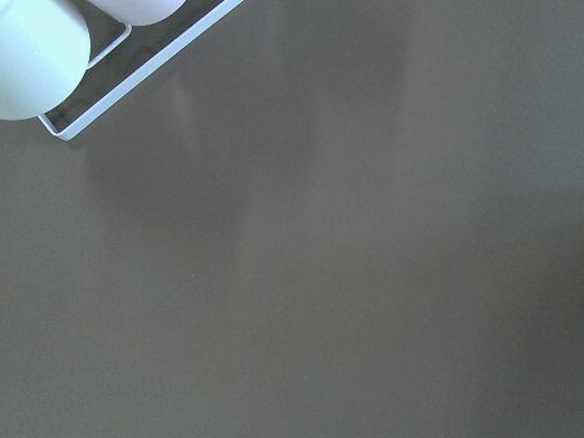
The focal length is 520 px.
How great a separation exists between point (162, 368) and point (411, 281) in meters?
0.174

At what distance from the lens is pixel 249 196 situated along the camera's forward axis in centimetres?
35.2

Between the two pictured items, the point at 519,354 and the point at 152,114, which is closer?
the point at 519,354

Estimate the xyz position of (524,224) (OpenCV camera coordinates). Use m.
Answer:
(0.153, 0.003, 0.342)

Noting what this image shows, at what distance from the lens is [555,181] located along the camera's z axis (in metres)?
0.344

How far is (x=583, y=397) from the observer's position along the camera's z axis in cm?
33.0

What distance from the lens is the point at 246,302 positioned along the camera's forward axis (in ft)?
1.132

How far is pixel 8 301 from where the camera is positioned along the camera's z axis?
352 millimetres

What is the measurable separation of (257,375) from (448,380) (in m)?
0.123

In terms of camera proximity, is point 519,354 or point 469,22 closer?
point 519,354

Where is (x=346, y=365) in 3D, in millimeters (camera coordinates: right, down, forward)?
(36, 95, 338)

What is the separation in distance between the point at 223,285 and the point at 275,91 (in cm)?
13.7

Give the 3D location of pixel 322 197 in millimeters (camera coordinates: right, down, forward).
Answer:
(20, -15, 350)

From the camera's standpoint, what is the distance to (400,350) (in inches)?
13.30

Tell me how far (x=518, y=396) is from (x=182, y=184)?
10.21 inches

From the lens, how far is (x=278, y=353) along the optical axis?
341mm

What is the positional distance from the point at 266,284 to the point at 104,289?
109mm

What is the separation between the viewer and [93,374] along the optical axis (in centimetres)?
34.4

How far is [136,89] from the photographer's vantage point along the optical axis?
1.190 ft

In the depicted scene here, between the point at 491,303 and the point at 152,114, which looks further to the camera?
the point at 152,114

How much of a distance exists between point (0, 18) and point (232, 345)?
225mm
